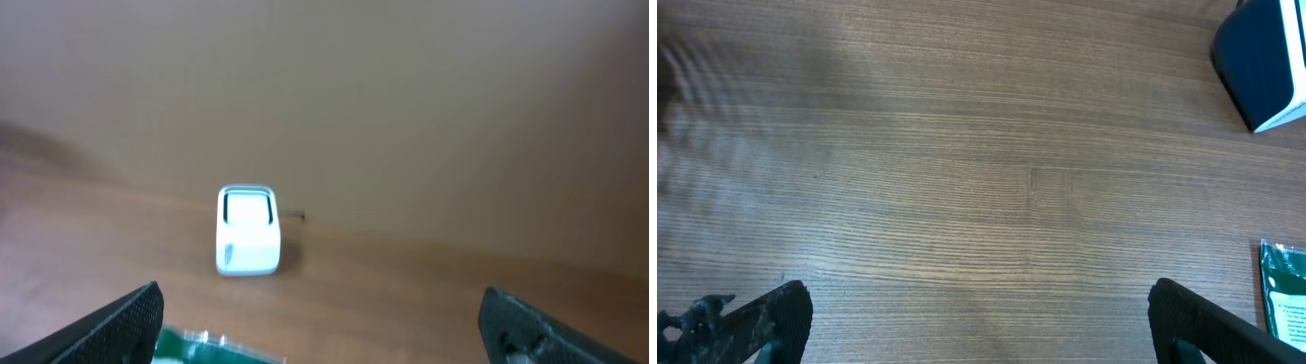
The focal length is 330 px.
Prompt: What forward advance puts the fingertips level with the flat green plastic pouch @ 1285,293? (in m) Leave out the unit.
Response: 0.142

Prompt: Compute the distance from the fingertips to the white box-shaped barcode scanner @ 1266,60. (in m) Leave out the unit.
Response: 0.346

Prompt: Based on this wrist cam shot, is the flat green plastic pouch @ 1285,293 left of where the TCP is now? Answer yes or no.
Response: no

